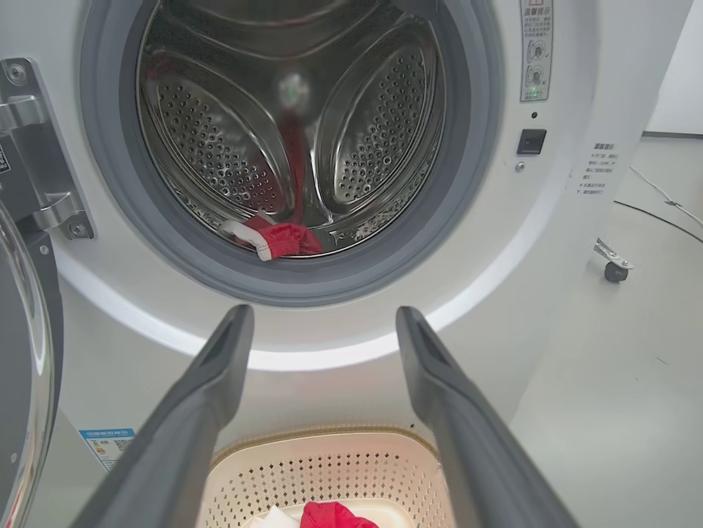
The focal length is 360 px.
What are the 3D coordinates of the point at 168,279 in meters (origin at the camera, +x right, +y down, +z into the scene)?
(-0.182, 0.016, 0.346)

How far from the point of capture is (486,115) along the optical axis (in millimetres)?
289

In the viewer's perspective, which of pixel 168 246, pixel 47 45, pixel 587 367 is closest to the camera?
pixel 47 45

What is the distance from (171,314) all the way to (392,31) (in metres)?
0.33

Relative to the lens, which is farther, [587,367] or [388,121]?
[587,367]

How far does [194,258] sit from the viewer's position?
34.0 cm

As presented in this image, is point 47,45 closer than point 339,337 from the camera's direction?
Yes

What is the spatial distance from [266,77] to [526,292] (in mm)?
336

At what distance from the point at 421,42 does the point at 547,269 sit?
24.5cm

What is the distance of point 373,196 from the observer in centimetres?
36.2

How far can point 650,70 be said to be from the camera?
0.870 feet

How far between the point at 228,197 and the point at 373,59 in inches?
7.36

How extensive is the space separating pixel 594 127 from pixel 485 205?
99 millimetres

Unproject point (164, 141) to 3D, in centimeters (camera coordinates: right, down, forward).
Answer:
(-17.4, -11.5, 32.7)

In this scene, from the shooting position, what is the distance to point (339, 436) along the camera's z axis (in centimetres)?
42.9

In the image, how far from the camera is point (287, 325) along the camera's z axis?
1.283 ft

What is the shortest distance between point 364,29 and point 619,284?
1.16 metres

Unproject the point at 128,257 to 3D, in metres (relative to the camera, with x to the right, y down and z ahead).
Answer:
(-0.211, -0.007, 0.326)

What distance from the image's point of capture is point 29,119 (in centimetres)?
23.5

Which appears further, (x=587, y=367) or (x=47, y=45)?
(x=587, y=367)

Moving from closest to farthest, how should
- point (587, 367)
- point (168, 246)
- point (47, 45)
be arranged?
1. point (47, 45)
2. point (168, 246)
3. point (587, 367)

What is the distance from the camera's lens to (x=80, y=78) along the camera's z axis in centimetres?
24.2

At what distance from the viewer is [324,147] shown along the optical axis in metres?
0.35
